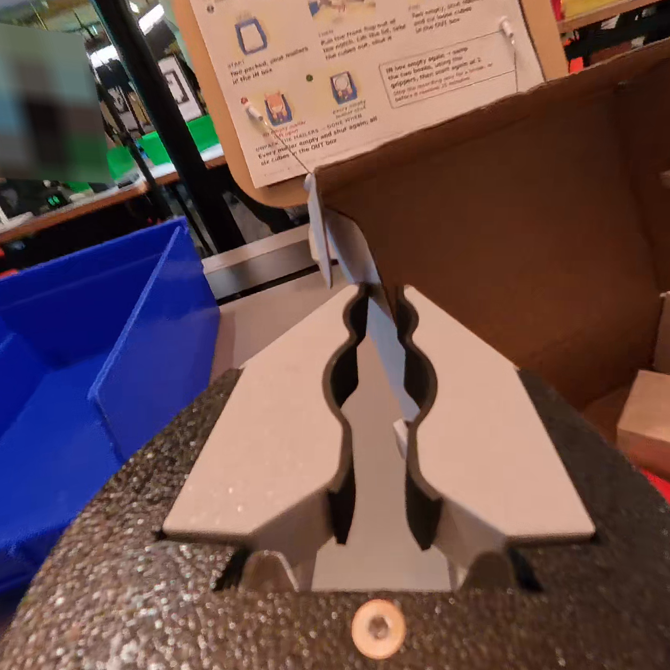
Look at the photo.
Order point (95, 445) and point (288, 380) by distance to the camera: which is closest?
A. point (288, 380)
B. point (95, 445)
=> A. point (288, 380)
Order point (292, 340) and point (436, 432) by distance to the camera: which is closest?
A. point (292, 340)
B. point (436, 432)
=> B. point (436, 432)
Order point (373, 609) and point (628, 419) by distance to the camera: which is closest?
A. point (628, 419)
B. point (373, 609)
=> B. point (373, 609)
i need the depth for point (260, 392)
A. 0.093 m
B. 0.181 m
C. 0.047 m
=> A. 0.093 m
